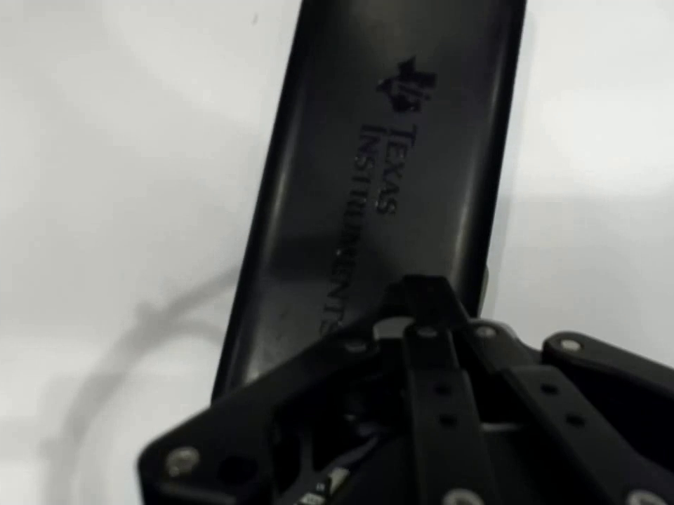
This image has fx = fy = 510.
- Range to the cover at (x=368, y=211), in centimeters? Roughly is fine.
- 17 cm
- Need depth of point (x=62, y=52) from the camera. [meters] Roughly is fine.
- 0.21 m
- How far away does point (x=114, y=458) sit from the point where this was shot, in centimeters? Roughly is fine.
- 19 cm
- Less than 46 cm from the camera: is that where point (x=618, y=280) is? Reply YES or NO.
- YES
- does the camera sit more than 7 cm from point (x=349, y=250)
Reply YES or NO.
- YES
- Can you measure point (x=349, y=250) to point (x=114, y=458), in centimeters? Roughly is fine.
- 11 cm
